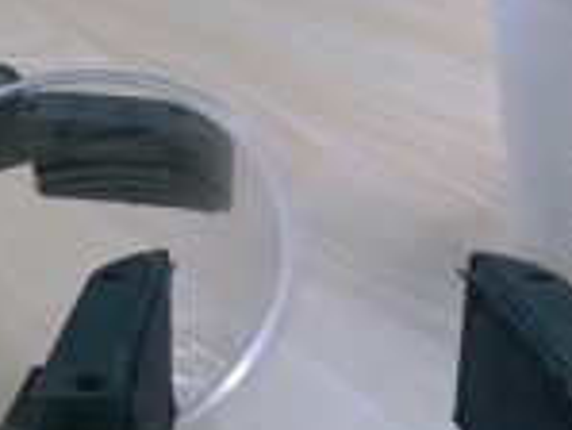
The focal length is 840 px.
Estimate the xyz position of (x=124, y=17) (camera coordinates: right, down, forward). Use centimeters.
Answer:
(-8.0, -9.7, 41.4)

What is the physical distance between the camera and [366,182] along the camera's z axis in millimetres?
288

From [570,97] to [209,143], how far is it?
0.283 feet

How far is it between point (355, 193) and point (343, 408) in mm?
83

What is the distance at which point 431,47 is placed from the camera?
12.89 inches

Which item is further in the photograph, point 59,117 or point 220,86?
point 220,86

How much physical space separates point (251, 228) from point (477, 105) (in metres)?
0.16

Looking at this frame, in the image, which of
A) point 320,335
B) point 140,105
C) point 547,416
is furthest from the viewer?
point 320,335

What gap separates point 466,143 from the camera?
286 millimetres

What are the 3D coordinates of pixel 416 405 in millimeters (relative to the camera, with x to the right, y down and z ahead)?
(35, 51, 223)

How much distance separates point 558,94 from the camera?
0.19 m

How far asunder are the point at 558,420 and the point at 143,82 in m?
0.10

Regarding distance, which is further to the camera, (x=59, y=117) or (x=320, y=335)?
(x=320, y=335)

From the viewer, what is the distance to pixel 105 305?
0.09 m

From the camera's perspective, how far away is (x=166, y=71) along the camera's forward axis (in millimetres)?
371

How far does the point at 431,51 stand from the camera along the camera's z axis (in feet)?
1.07

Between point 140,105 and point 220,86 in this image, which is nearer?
point 140,105

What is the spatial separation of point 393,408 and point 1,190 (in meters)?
0.12

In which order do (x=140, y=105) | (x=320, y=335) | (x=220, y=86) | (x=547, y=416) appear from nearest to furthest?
(x=547, y=416), (x=140, y=105), (x=320, y=335), (x=220, y=86)

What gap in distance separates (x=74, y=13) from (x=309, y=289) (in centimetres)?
24.5

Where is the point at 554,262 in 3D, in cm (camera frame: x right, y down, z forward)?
(7.3, 1.3, 23.1)

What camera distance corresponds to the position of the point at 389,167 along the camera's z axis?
0.949ft

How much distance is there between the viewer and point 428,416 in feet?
0.72
